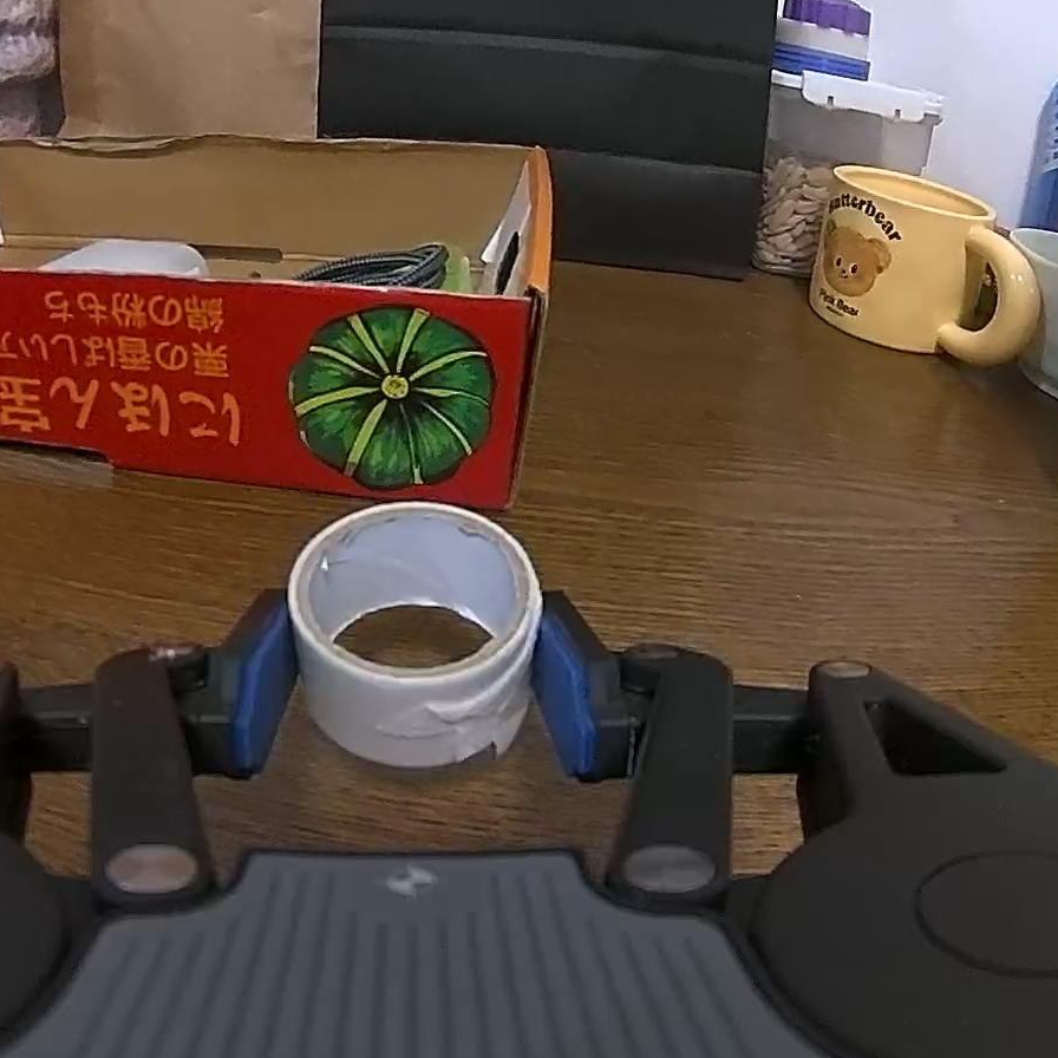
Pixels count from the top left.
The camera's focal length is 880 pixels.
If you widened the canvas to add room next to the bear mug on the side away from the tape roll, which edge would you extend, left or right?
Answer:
Right
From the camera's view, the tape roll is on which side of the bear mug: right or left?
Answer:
Left
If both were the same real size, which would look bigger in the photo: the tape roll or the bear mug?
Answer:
The tape roll
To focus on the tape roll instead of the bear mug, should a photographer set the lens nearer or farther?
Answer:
Nearer
